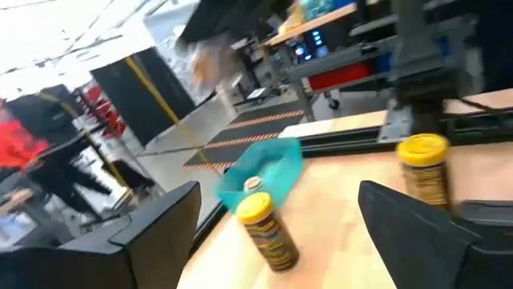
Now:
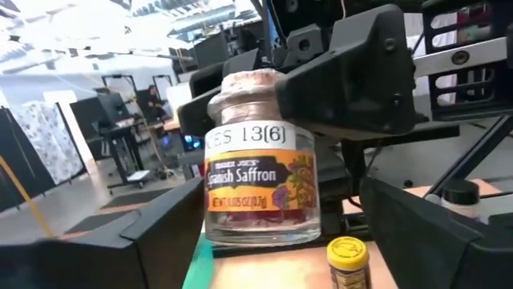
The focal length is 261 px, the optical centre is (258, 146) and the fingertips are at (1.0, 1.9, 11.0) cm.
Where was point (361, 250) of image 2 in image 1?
[439, 146]
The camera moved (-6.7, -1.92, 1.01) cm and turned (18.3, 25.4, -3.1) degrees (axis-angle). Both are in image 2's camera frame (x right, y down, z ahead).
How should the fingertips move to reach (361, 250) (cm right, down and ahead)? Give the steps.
Match in image 1: (439, 146)
Lens distortion: small
Without the rotation = (439, 146) rotated by (-18.3, -25.4, 3.1) degrees = (303, 232)
Shift in x = 303 − 361 = -58 px
Pixels from centre = 303 − 258 = 45 px
Depth = (focal length × move right − pixels from centre × move ahead) / shift = (261 × (-6.7) − 45 × 1.01) / (-58) = (-1748.7 − 45.45) / (-58) = -1794.15 / (-58) = 30.9 cm
Right of the camera = (x − centre x) × depth / focal length = (361 − 258) × 30.9 / 261 = 12.2 cm
Down from the camera = (y − centre y) × depth / focal length = (250 − 146) × 30.9 / 261 = 12.3 cm
Offset = (right, down, depth) − fingertips = (12.2, 12.3, 30.9) − (1.0, 1.9, 11.0) = (11.2, 10.4, 19.9) cm
Between the fingers? no
